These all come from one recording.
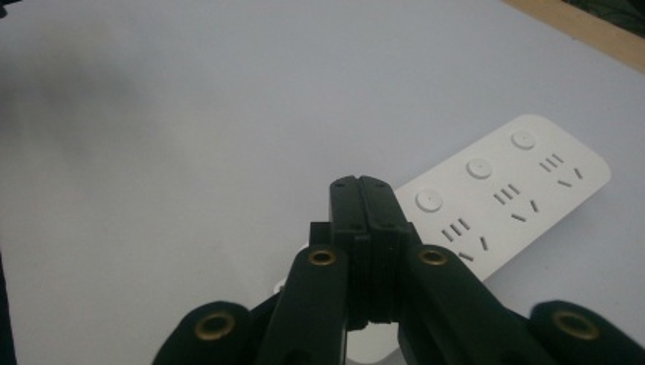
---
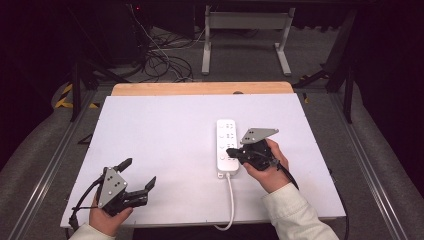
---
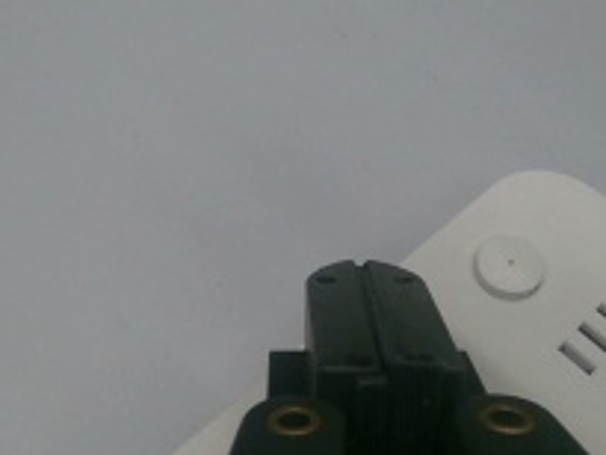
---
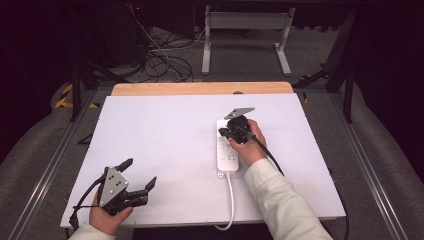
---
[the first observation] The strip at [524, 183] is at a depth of 7.8 inches.
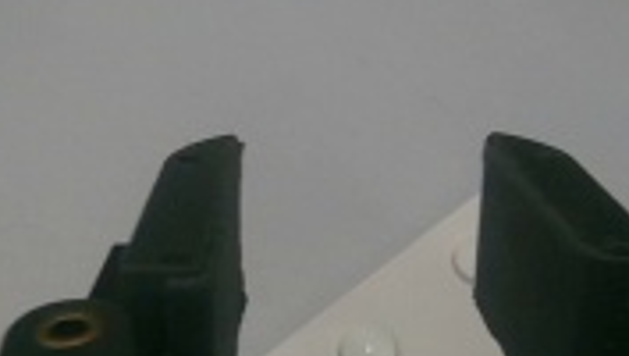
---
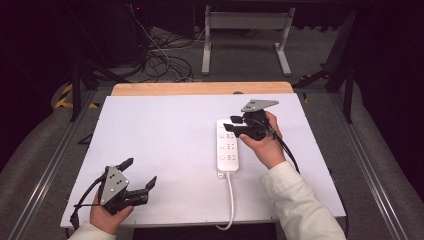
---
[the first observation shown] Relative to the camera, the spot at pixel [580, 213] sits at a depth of 8.7 inches.
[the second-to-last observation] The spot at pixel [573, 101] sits 11.7 inches from the camera.
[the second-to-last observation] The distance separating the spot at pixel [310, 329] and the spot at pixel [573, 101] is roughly 6.0 inches.
